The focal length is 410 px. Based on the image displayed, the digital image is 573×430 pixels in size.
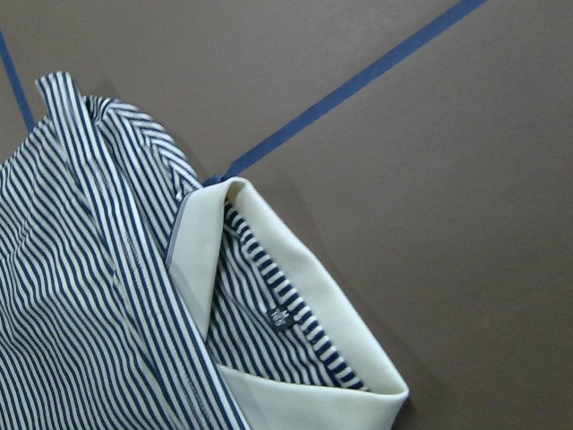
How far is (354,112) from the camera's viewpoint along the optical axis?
0.263 metres

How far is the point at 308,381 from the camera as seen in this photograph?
23.7 cm

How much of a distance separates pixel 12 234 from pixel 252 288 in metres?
0.211

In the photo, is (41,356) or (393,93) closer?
(393,93)

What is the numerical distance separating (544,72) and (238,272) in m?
0.212

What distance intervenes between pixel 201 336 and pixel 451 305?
148 mm

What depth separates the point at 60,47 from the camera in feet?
1.182

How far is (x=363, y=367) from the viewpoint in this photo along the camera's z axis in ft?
0.739

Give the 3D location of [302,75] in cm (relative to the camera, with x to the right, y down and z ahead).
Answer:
(1.0, -9.3, 27.9)

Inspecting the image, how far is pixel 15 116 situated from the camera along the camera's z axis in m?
0.364

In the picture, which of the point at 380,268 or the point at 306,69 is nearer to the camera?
the point at 380,268

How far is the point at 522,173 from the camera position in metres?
0.226

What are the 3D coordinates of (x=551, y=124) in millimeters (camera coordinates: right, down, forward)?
(144, -49, 225)

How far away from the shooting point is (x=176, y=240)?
27.0cm

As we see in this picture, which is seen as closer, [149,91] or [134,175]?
[134,175]

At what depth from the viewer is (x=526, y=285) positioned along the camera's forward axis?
21.6cm

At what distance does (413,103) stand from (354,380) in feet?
0.541

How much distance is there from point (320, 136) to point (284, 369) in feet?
0.477

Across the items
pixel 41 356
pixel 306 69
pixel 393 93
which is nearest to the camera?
pixel 393 93

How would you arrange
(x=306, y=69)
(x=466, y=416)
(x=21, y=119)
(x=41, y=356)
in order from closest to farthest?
(x=466, y=416)
(x=306, y=69)
(x=41, y=356)
(x=21, y=119)

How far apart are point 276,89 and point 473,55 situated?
12.4 cm

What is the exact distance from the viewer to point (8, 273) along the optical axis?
12.60 inches

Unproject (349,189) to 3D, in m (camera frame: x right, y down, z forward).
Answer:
(0.038, -0.015, 0.256)
